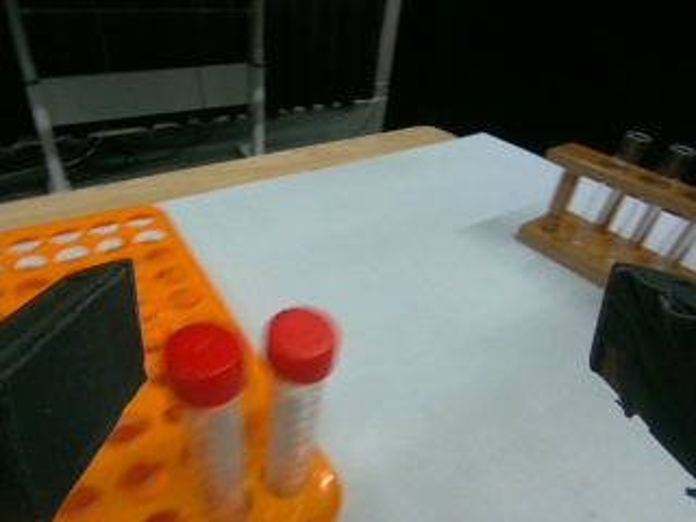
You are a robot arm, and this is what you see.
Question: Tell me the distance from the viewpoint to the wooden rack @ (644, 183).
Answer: 341 millimetres

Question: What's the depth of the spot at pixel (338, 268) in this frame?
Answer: 364 millimetres

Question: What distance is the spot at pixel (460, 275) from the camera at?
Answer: 374 millimetres

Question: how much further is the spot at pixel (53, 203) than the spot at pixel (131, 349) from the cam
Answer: 347 millimetres

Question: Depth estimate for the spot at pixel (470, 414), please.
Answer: 266 millimetres

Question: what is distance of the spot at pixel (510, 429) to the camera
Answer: 261 millimetres

